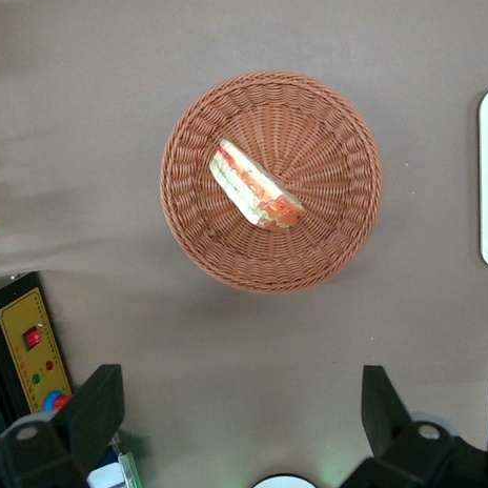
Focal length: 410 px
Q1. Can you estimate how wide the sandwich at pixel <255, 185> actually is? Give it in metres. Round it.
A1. 0.05 m

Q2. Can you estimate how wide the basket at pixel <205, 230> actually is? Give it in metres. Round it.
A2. 0.29 m

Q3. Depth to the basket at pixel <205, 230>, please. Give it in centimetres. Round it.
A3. 59 cm

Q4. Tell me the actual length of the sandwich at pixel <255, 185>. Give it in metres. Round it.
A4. 0.14 m

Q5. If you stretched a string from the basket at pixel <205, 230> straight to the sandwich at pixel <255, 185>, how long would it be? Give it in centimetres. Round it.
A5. 14 cm

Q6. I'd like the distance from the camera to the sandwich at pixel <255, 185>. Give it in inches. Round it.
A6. 19 in

